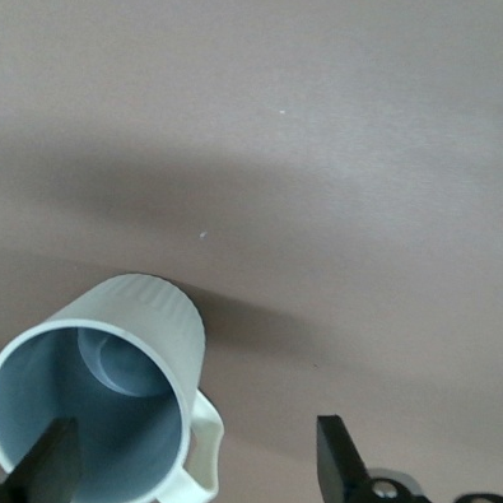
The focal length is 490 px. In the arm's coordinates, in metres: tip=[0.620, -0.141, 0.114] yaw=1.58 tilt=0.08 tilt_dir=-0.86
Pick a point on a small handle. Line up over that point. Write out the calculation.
Small handle: at (199, 460)
Where the gripper would land: (222, 323)
Gap right in the picture ≈ -0.015 m
Gap up in the picture ≈ -0.087 m
Picture right, in the arm's axes = (cos(yaw), sin(yaw)) = (cos(1.58), sin(1.58)) = (-0.009, 1.000)
Picture up, in the arm's axes = (-sin(yaw), cos(yaw)) = (-1.000, -0.009)
Move = gap right · picture right + gap up · picture up = -0.015 · (-0.009, 1.000) + (-0.087) · (-1.000, -0.009) = (0.087, -0.014) m
New position = tip + move = (0.620, -0.141) + (0.087, -0.014) = (0.707, -0.155) m
Distance to move = √(0.087² + (-0.014)²) = 0.088 m
Lined up already (within 0.02 m)? 0.088 ≥ 0.02, so no
